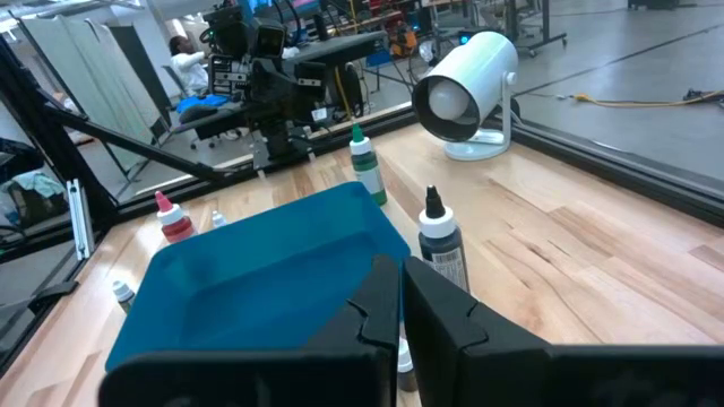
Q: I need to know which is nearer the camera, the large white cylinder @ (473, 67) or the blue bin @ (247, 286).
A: the blue bin
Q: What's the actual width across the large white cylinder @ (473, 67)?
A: 9.7 cm
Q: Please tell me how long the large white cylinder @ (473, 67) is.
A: 18.3 cm
